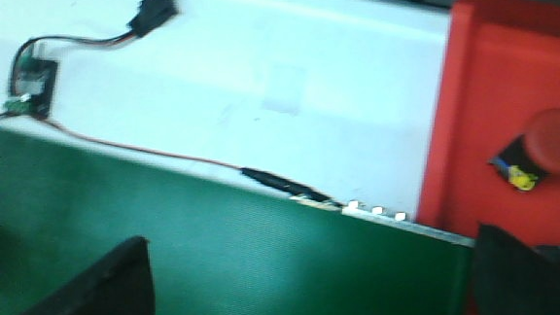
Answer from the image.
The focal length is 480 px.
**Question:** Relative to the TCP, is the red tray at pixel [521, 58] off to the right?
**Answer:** yes

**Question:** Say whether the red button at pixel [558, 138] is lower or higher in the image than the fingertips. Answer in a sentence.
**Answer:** The red button at pixel [558, 138] is higher in the image.

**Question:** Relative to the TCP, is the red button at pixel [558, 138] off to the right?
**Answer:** yes

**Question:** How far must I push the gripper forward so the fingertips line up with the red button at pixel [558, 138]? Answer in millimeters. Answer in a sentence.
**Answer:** The forward distance from the fingertips along the tool axis to the red button at pixel [558, 138] is 154 millimeters.

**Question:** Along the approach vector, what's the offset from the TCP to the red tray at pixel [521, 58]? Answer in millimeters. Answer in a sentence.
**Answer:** In the gripper's forward direction, the gap from the tips to the red tray at pixel [521, 58] measures 257 millimeters.

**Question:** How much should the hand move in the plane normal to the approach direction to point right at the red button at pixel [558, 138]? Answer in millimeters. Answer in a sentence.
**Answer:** In the gripper's own frame, pointing the fingers straight at the red button at pixel [558, 138] calls for a shift of 135 millimeters right and 24 millimeters down.

